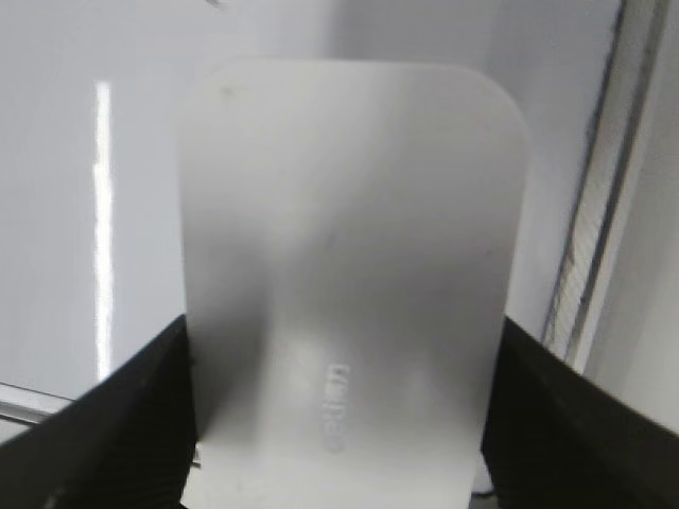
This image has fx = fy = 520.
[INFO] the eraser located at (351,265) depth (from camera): 0.095 m.
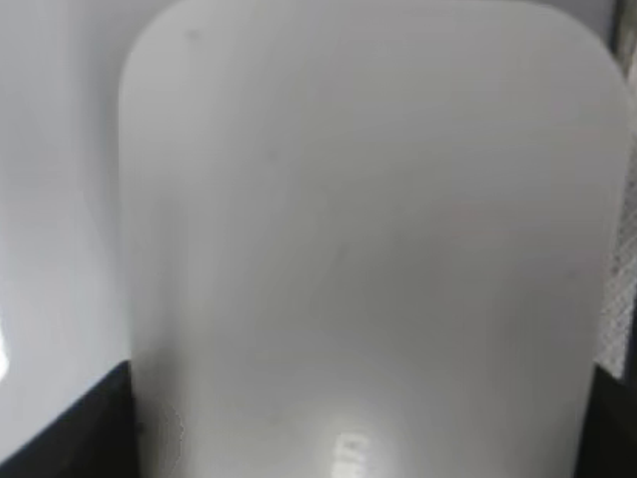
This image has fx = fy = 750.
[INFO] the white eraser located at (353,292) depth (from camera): 0.094 m.
